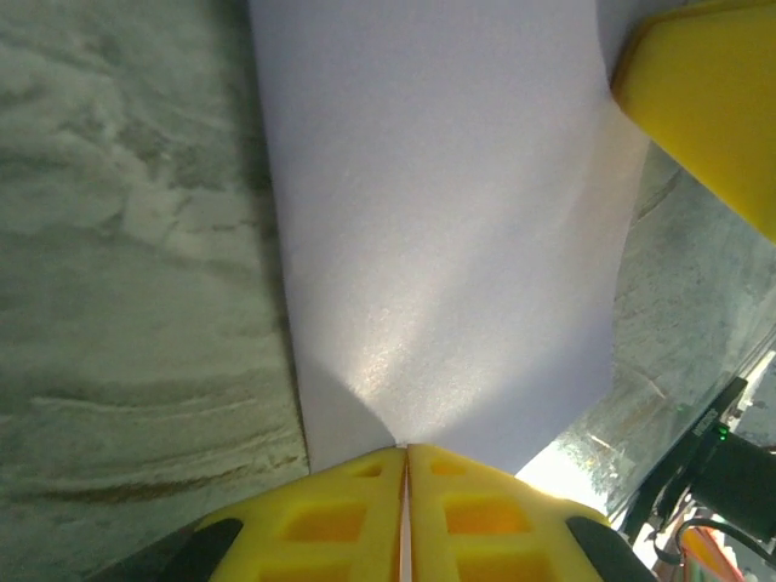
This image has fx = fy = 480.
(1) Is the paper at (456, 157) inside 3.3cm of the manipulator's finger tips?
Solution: no
